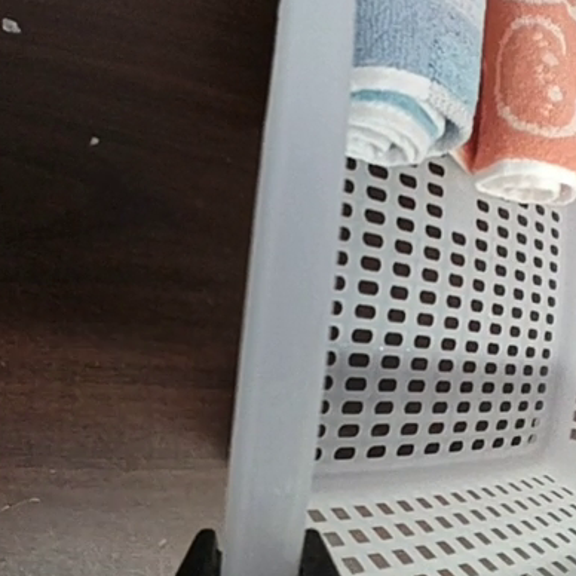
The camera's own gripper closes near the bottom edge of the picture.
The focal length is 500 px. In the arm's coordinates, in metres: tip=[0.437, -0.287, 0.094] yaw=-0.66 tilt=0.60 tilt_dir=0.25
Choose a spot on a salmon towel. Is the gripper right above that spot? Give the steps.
Salmon towel: pixel (529, 57)
Where the gripper would land: (166, 452)
Gap right in the picture ≈ 0.115 m
Gap up in the picture ≈ 0.145 m
Picture right, in the arm's axes = (cos(yaw), sin(yaw)) = (cos(-0.66), sin(-0.66)) = (0.790, -0.613)
Picture up, in the arm's axes = (-sin(yaw), cos(yaw)) = (0.613, 0.790)
Move = gap right × picture right + gap up × picture up = 0.115 × (0.790, -0.613) + 0.145 × (0.613, 0.790) = (0.180, 0.044) m
New position = tip + move = (0.437, -0.287) + (0.180, 0.044) = (0.617, -0.243) m
Distance to move = √(0.180² + 0.044²) = 0.185 m
Lined up (within 0.02 m)? 0.185 ≥ 0.02, so no
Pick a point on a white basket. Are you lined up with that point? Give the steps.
White basket: pixel (262, 296)
Where the gripper would land: (166, 452)
Gap right in the picture ≈ -0.011 m (measured parallel to the ground, though from here the point appears right of the landing spot)
Gap up in the picture ≈ 0.051 m
Picture right, in the arm's axes = (cos(yaw), sin(yaw)) = (cos(-0.66), sin(-0.66)) = (0.790, -0.613)
Picture up, in the arm's axes = (-sin(yaw), cos(yaw)) = (0.613, 0.790)
Move = gap right × picture right + gap up × picture up = -0.011 × (0.790, -0.613) + 0.051 × (0.613, 0.790) = (0.023, 0.047) m
New position = tip + move = (0.437, -0.287) + (0.023, 0.047) = (0.460, -0.240) m
Distance to move = √(0.023² + 0.047²) = 0.052 m
Lined up (within 0.02 m)? 0.052 ≥ 0.02, so no
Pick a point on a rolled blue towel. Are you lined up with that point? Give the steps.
Rolled blue towel: pixel (417, 27)
Where the gripper would land: (166, 452)
Gap right in the picture ≈ 0.048 m
Gap up in the picture ≈ 0.127 m
Picture right, in the arm's axes = (cos(yaw), sin(yaw)) = (cos(-0.66), sin(-0.66)) = (0.790, -0.613)
Picture up, in the arm's axes = (-sin(yaw), cos(yaw)) = (0.613, 0.790)
Move = gap right × picture right + gap up × picture up = 0.048 × (0.790, -0.613) + 0.127 × (0.613, 0.790) = (0.116, 0.071) m
New position = tip + move = (0.437, -0.287) + (0.116, 0.071) = (0.553, -0.216) m
Distance to move = √(0.116² + 0.071²) = 0.136 m
Lined up (within 0.02 m)? 0.136 ≥ 0.02, so no
